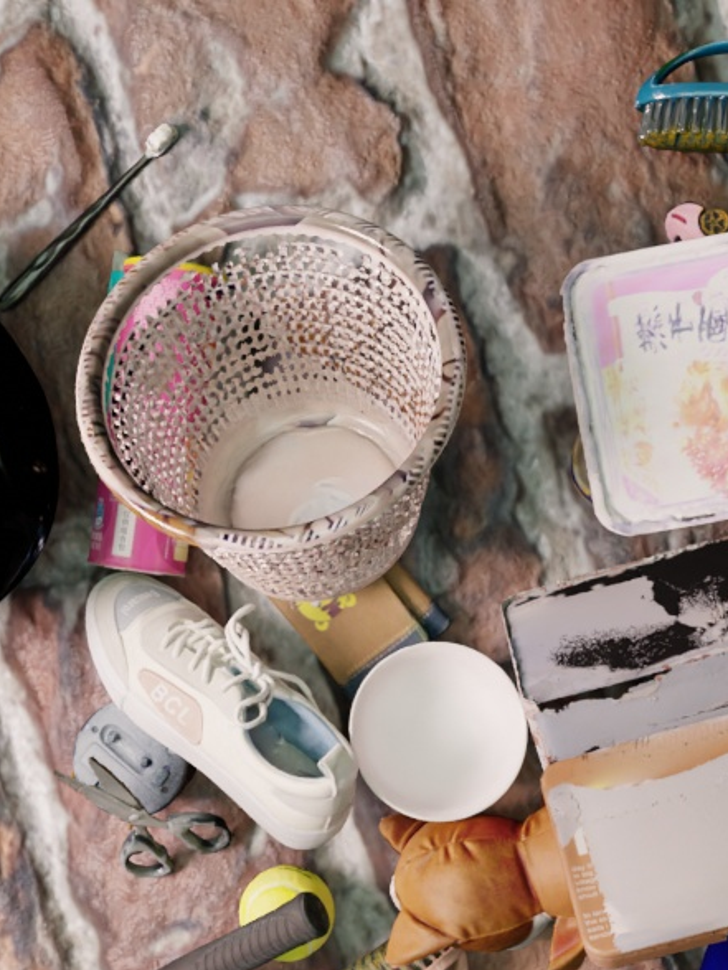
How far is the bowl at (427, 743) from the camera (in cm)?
102.2
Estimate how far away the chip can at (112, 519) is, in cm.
104.2
